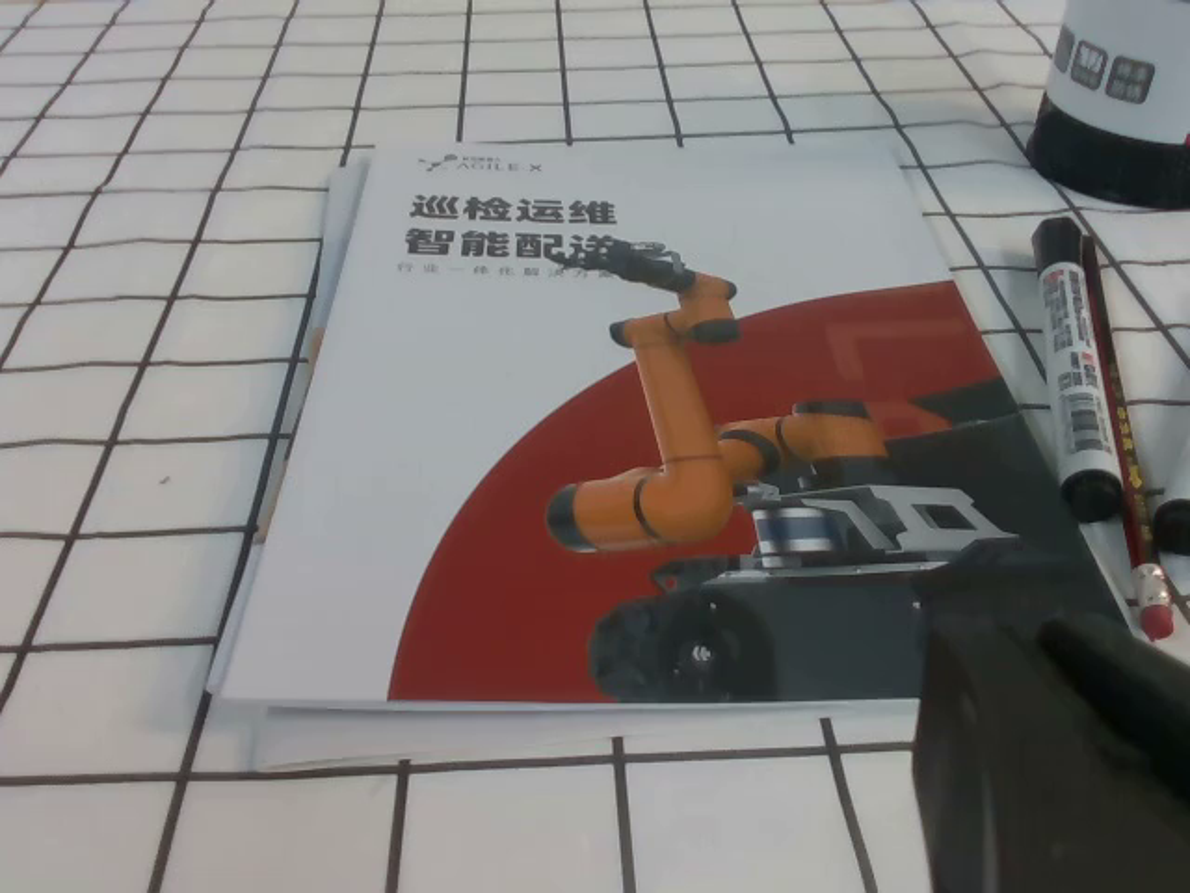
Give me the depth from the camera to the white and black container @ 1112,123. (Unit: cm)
43 centimetres
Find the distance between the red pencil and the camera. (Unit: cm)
29 centimetres
